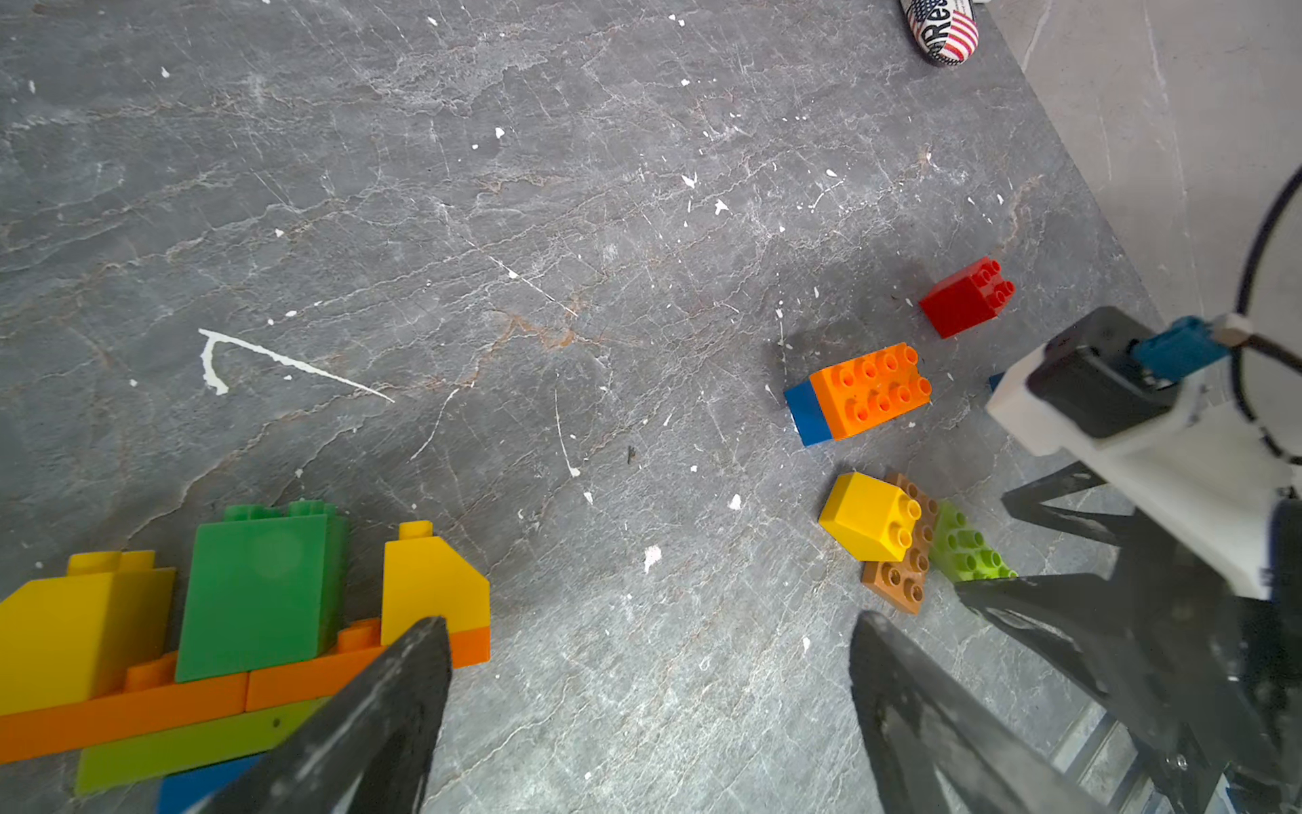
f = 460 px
Suppose we store range-from-camera for the blue block seen at (807, 428) and the green brick seen at (264, 595). Which gets the maximum of the two ranges, the blue block seen at (807, 428) or the green brick seen at (264, 595)? Answer: the blue block
If a cursor that belongs on the green brick seen at (264, 595) sat on the red cube seen at (970, 298) instead, which way would it be off, left or right? Answer: right
Which way should a virtual pan shift the view, right or left, so that the green brick seen at (264, 595) drifts toward the centre? Answer: left
Starting at the camera, which would the arm touch after the longer straight move, the red cube seen at (970, 298) or the green brick seen at (264, 595)? Answer: the red cube
If you convert top-origin pixel y to y-up coordinates using y' = height - y, which has the larger y', the red cube seen at (970, 298) or the green brick seen at (264, 595)? Answer: the red cube
